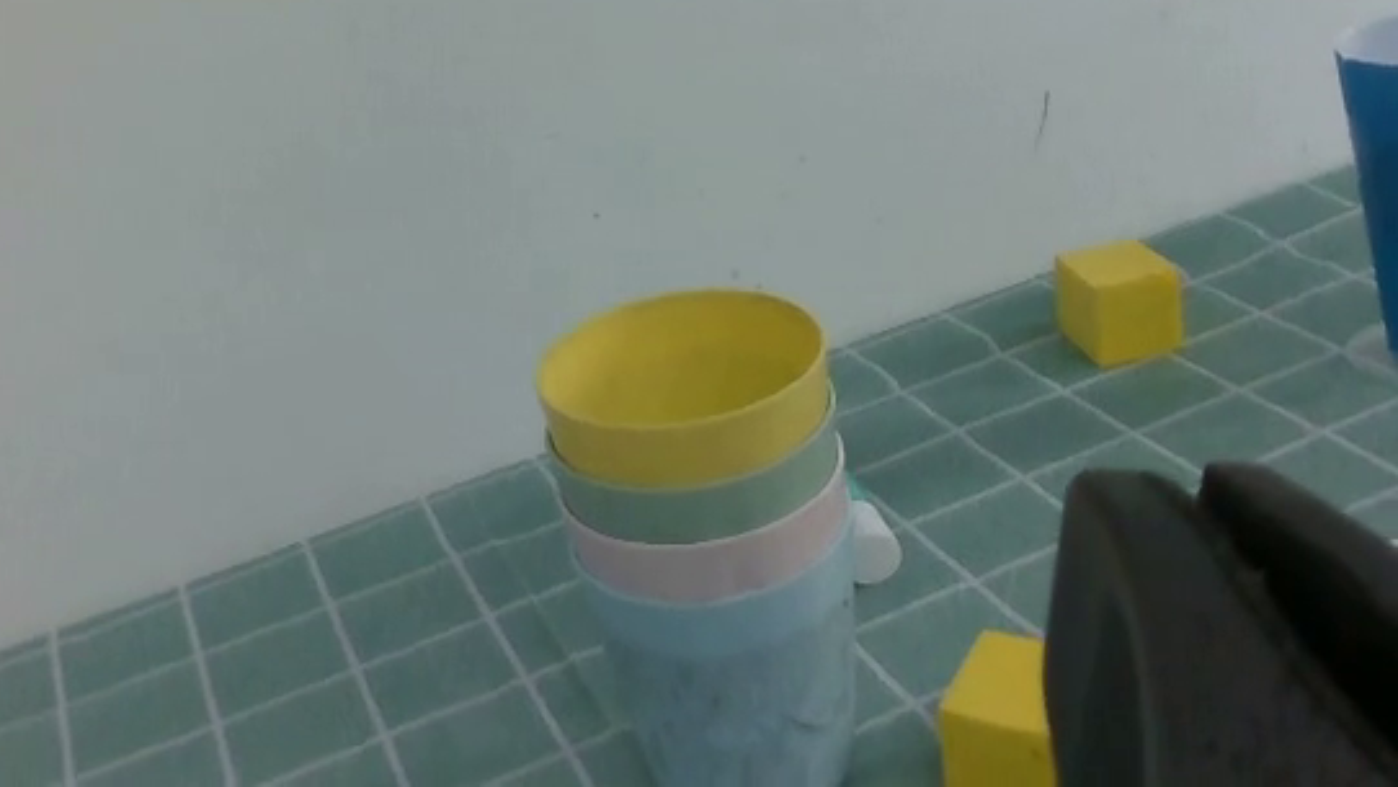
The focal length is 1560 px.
> From the camera's angle, does the yellow cube @ (x=1115, y=290) head right if it's pushed at the light blue cup @ (x=736, y=690)?
No.
> If depth keying removed only the more distant of the yellow cube @ (x=1115, y=290) and the light blue cup @ (x=736, y=690), would the light blue cup @ (x=736, y=690) disappear from the picture?
No.
> If they were matching objects, which would take up fewer pixels in this wrist-camera shot, the light blue cup @ (x=736, y=690) or the yellow cube @ (x=1115, y=290)?
The yellow cube.
> If the image were flipped vertically, which would be further left, the light blue cup @ (x=736, y=690) or the yellow cube @ (x=1115, y=290)?
The light blue cup.
